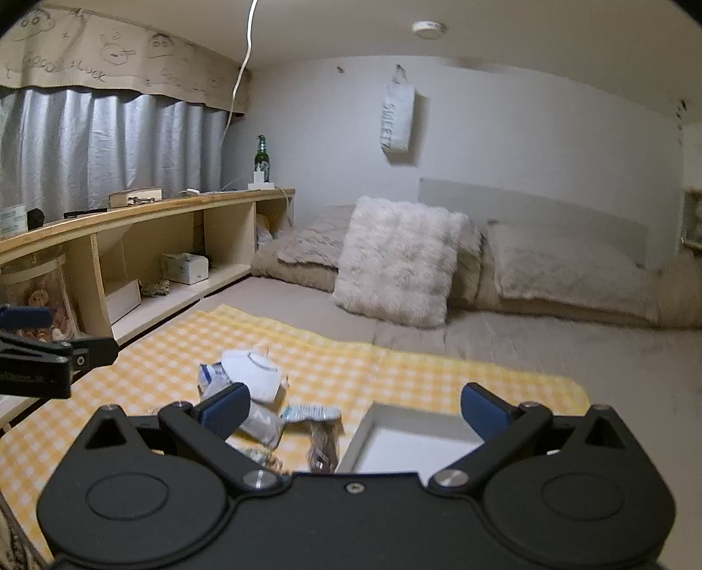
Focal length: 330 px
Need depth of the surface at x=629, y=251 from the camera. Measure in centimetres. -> 111.8cm
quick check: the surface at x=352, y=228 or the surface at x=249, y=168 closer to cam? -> the surface at x=352, y=228
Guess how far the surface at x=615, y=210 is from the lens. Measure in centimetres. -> 108.7cm
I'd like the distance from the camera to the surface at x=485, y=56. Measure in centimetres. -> 96.8cm
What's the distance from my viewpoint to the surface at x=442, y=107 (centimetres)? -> 114.6cm
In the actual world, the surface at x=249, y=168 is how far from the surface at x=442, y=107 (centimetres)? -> 93.4cm
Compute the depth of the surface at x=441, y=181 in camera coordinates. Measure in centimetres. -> 126.3cm
